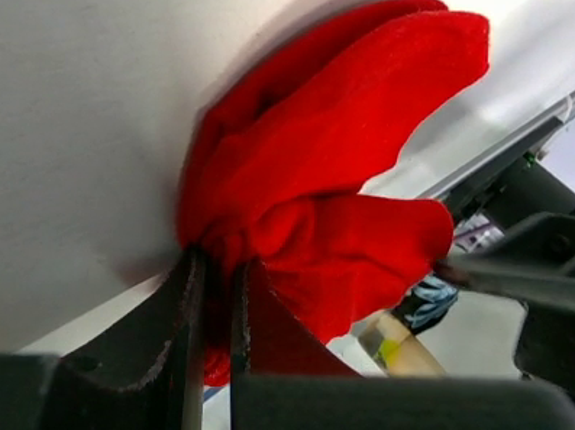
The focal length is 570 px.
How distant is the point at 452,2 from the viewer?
152 mm

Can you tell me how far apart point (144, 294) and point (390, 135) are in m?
0.08

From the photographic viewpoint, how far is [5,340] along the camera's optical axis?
0.375ft

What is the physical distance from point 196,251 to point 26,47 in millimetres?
78

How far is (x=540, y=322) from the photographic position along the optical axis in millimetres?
218

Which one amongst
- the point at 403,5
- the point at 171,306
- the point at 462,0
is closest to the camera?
the point at 171,306

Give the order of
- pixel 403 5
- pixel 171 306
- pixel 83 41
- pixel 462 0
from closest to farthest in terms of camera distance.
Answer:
1. pixel 83 41
2. pixel 171 306
3. pixel 403 5
4. pixel 462 0

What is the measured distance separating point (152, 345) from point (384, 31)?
0.247 ft

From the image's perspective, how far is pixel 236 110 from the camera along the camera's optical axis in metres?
0.11

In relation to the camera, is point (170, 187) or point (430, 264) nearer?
point (170, 187)

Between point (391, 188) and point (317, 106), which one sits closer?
point (317, 106)

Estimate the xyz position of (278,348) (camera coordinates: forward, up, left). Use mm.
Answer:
(84, -19, 1)

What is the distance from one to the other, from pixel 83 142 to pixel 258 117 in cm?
3.8

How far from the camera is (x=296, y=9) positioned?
3.96 inches

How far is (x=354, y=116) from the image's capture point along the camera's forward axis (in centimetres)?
12.5

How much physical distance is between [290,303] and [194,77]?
3.38 inches

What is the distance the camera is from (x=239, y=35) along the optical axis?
94mm

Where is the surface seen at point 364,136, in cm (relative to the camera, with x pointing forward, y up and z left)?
(13.7, 1.9, -1.8)

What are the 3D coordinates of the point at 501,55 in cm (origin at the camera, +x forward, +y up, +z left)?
(23.2, 6.5, -8.6)

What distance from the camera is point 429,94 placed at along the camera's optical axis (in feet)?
0.46

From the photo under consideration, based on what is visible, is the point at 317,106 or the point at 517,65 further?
the point at 517,65

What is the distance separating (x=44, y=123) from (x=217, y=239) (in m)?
0.07

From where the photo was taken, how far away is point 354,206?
163 millimetres
